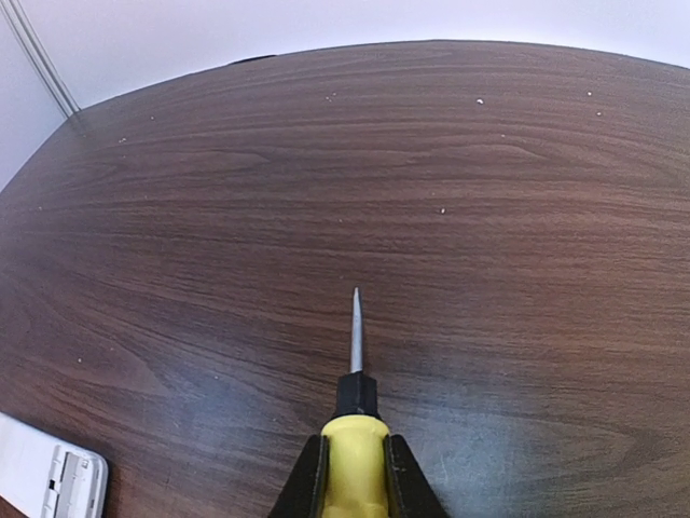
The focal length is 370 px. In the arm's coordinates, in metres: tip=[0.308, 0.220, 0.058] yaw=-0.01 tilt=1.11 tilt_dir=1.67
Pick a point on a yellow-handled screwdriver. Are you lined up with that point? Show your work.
Yellow-handled screwdriver: pixel (356, 469)
Going straight down, the gripper lands at: (356, 453)
Gap right in the picture ≈ 0.003 m
Gap up in the picture ≈ -0.007 m
Picture right, in the arm's axes = (cos(yaw), sin(yaw)) = (cos(-0.01), sin(-0.01)) = (1.000, -0.010)
Picture up, in the arm's axes = (-sin(yaw), cos(yaw)) = (0.010, 1.000)
Move = gap right · picture right + gap up · picture up = 0.003 · (1.000, -0.010) + (-0.007) · (0.010, 1.000) = (0.003, -0.007) m
Target = tip + move = (0.308, 0.220) + (0.003, -0.007) = (0.311, 0.213) m
Length of the move = √(0.003² + (-0.007)²) = 0.008 m
Lined up (within 0.02 m)? 0.008 < 0.02, so yes
